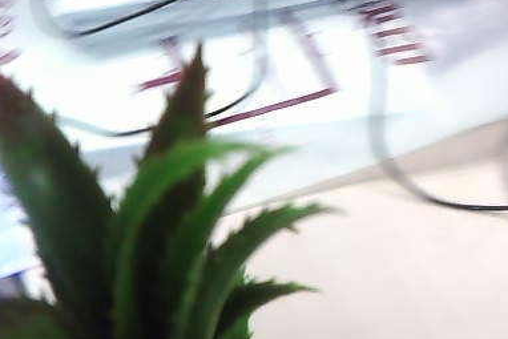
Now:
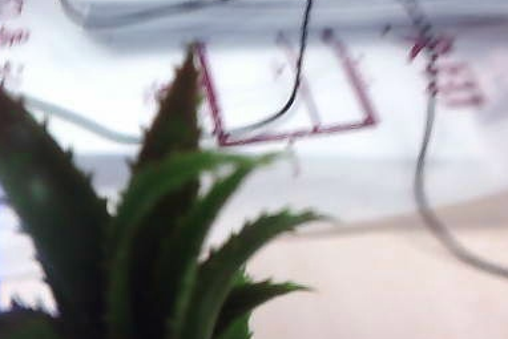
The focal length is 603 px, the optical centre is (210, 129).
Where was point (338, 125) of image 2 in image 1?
[302, 96]
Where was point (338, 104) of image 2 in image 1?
[300, 77]
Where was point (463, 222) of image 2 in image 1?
[421, 167]
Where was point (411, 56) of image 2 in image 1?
[362, 24]
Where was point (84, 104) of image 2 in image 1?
[74, 109]
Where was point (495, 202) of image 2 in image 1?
[450, 144]
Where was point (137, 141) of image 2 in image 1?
[125, 135]
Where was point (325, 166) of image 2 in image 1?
[293, 134]
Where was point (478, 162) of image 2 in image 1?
[428, 111]
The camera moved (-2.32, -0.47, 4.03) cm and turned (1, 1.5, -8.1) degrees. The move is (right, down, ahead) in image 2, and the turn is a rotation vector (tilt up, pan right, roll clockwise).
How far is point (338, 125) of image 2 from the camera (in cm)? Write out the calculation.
In image 1: (302, 96)
Lens distortion: small
Corrected for the turn = (302, 96) rotated by (-1, -1.5, 8.1) degrees = (289, 119)
Parallax in x = 289 − 338 = -49 px
Pixels from centre = 289 − 210 = 79 px
Depth = (focal length × move right − pixels from centre × move ahead) / parallax = (603 × (-2.32) − 79 × 4.03) / (-49) = (-1398.96 − 318.37) / (-49) = -1717.33 / (-49) = 35.0 cm
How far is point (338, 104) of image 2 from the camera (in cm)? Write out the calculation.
In image 1: (300, 77)
Lens distortion: small
Corrected for the turn = (300, 77) rotated by (-1, -1.5, 8.1) degrees = (290, 100)
Parallax in x = 290 − 338 = -48 px
Pixels from centre = 290 − 210 = 80 px
Depth = (focal length × move right − pixels from centre × move ahead) / parallax = (603 × (-2.32) − 80 × 4.03) / (-48) = (-1398.96 − 322.4) / (-48) = -1721.36 / (-48) = 35.9 cm
